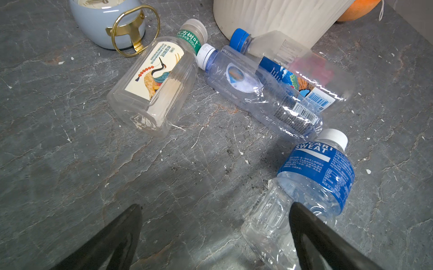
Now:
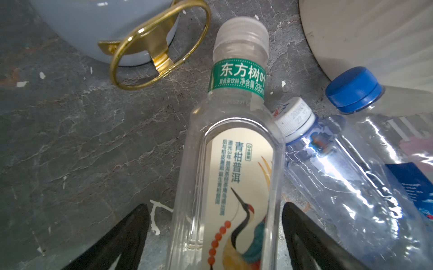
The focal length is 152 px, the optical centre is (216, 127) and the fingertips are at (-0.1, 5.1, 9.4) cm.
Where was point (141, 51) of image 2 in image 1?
[125, 34]
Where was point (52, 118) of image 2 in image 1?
[77, 76]
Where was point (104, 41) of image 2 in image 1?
[108, 28]
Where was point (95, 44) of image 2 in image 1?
[104, 30]
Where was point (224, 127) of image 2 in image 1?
[162, 41]
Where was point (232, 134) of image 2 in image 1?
[167, 43]
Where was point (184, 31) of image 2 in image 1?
[150, 34]
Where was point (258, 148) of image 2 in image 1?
[177, 50]
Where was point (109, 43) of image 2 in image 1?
[110, 28]
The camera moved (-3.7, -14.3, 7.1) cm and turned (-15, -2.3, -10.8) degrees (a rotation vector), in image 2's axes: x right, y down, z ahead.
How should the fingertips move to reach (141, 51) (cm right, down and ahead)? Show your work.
Same point in image 1: (125, 34)
Lens distortion: small, but non-square pixels can throw off triangulation
Depth: about 10.2 cm
Right of the camera: about -5.1 cm
Down from the camera: about -4.8 cm
Offset = (right, down, depth) - fingertips = (-5.1, -4.8, 10.2) - (-0.1, 5.1, 9.4) = (-5.0, -9.9, 0.8) cm
Would closing now pinch that exact spot? no
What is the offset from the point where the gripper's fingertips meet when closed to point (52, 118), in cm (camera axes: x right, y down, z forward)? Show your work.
Same point in image 1: (77, 76)
Lens distortion: small
Corrected for the turn = (77, 76) rotated by (15, 2.3, 10.8) degrees = (84, 0)
Disparity in y = 0 - 118 = -118 px
Pixels from centre = 0 - 127 = -127 px
Depth = (focal length * move down - pixels from centre * move ahead) / disparity = (152 * (-14.3) - (-127) * 7.1) / (-118) = (-2173.6 - (-901.7)) / (-118) = -1271.9 / (-118) = 10.8 cm
Right of the camera = (x - centre x) * depth / focal length = (52 - 216) * 10.8 / 152 = -11.7 cm
Down from the camera = (y - centre y) * depth / focal length = (118 - 127) * 10.8 / 152 = -0.6 cm
Offset = (right, down, depth) - fingertips = (-11.7, -0.6, 10.8) - (-0.1, 5.1, 9.4) = (-11.6, -5.7, 1.4) cm
Would closing now pinch that exact spot? no
